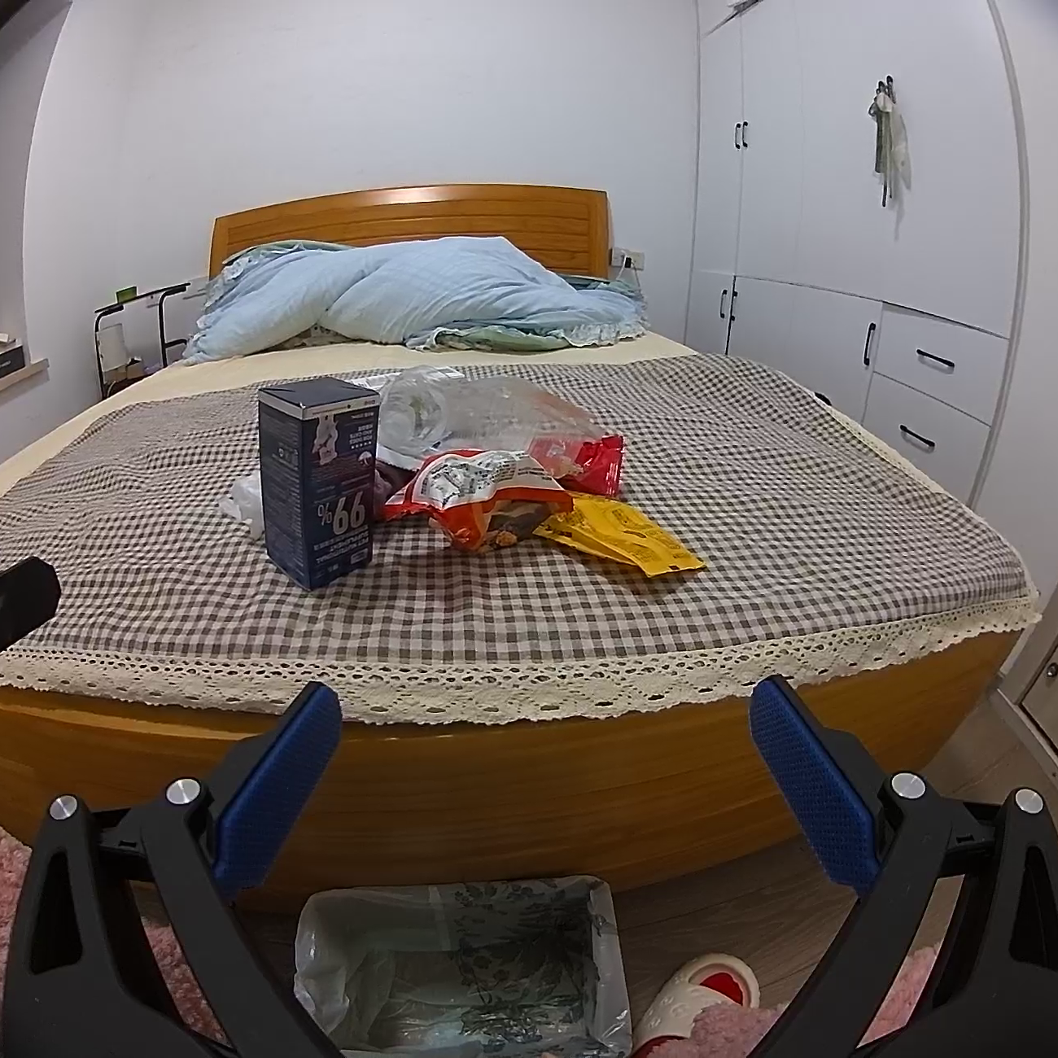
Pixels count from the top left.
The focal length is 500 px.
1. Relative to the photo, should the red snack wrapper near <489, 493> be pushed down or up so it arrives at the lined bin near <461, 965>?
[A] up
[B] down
[B]
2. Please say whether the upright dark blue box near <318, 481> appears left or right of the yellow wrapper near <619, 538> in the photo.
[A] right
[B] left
[B]
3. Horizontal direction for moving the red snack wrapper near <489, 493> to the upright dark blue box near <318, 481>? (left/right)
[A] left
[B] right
[A]
